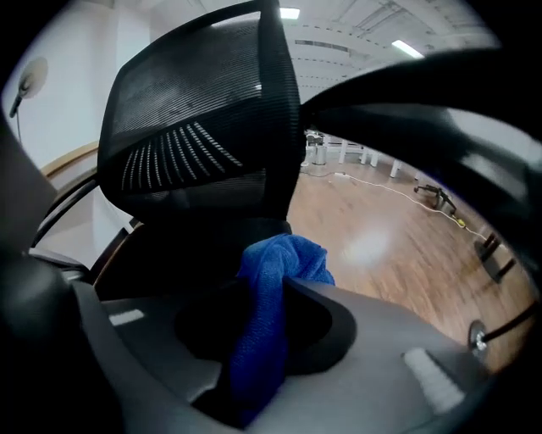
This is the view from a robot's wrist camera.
The distance from the camera to the spot at (256, 277) is 9 cm.
Seen from the camera, the spot at (317, 127) lies at a depth of 12 cm.
Looking through the camera, the spot at (253, 205) is about 26 cm away.
From the lens, the spot at (219, 155) is about 18 cm away.
